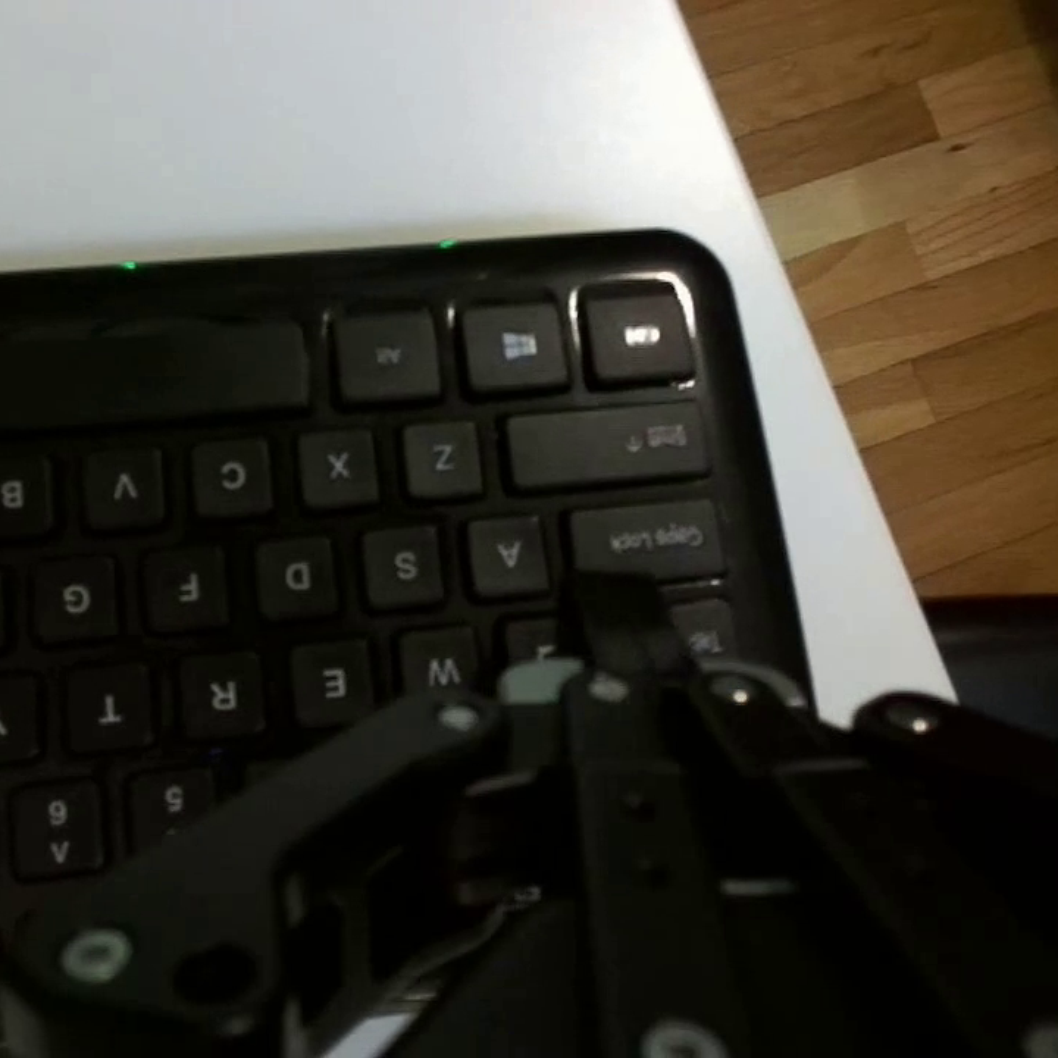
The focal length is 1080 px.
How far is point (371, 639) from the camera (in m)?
0.189
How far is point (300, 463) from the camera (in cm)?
19.2
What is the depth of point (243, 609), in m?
0.188
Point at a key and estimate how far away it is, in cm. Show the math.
Location: (60, 805)
Edges: (52, 784), (60, 876)
Span in pixels = sqrt((60 - 52)**2 + (876 - 784)**2) = 92 px
True span ~ 1.5 cm
Depth = focal length * true span / span in pixels = 1080 * 1.5 / 92 = 17.6 cm
